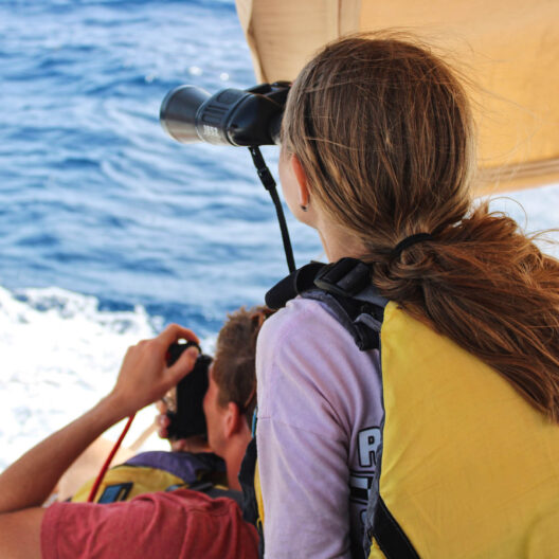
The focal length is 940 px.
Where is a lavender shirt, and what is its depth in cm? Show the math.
Location: (316, 433)
Opposite edges: (311, 300), (318, 556)
Span in pixels = sqrt((318 - 311)^2 + (556 - 300)^2) = 256 px
Physical span ≈ 29.7 cm
Depth = focal length * physical span / span in pixels = 940 * 29.7 / 256 = 109.1 cm
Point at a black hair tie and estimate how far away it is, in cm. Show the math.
Location: (410, 242)
Opposite edges: (391, 253), (429, 233)
Span in pixels = sqrt((429 - 391)^2 + (253 - 233)^2) = 43 px
Physical span ≈ 5.2 cm
Depth = focal length * physical span / span in pixels = 940 * 5.2 / 43 = 113.7 cm
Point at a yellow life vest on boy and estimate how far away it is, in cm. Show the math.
Location: (159, 476)
Opposite edges: (76, 491), (224, 468)
Span in pixels = sqrt((224 - 76)^2 + (491 - 468)^2) = 150 px
Physical span ≈ 26.9 cm
Depth = focal length * physical span / span in pixels = 940 * 26.9 / 150 = 168.6 cm
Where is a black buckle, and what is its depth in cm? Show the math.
Location: (344, 277)
Opposite edges: (314, 282), (371, 273)
Span in pixels = sqrt((371 - 314)^2 + (282 - 273)^2) = 58 px
Physical span ≈ 6.7 cm
Depth = focal length * physical span / span in pixels = 940 * 6.7 / 58 = 108.6 cm
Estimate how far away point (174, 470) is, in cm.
169.5
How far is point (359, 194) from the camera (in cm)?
113.4
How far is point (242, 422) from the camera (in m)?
1.628
